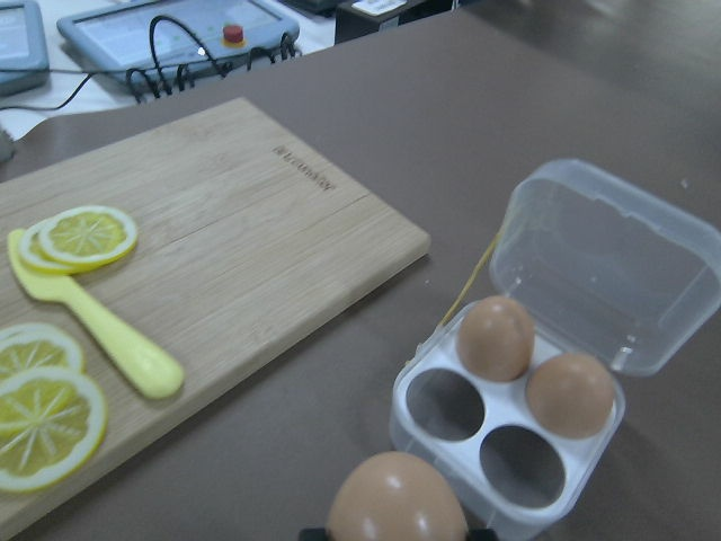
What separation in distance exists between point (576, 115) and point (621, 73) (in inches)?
5.48

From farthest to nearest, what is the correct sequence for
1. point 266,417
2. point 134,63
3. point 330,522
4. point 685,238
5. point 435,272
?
point 134,63 > point 435,272 > point 266,417 > point 685,238 > point 330,522

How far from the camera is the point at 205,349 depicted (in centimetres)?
30.6

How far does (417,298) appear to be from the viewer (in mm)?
367

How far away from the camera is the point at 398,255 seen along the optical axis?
0.372m

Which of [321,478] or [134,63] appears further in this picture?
[134,63]

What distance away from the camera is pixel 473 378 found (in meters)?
0.290

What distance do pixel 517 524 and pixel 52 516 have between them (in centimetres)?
22.0

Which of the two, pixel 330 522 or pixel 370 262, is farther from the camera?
pixel 370 262

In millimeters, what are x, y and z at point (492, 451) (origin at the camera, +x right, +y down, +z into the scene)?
(72, 97, 285)

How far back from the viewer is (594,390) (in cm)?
25.8

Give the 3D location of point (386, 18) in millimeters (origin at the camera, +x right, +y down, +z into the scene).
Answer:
(39, -381, 784)

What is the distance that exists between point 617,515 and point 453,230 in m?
0.225

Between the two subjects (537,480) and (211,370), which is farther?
(211,370)

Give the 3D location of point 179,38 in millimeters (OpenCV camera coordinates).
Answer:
(-262, -339, 757)

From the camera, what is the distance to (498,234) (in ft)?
0.948

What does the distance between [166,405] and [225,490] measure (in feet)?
0.181

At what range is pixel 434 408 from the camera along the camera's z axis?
30.3 centimetres

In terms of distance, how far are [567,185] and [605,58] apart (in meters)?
0.530

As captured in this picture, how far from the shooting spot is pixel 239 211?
1.288ft

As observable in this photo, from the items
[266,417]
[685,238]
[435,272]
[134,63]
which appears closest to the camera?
[685,238]

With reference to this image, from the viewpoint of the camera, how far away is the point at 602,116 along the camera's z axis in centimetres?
56.0

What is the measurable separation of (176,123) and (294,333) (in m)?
0.255
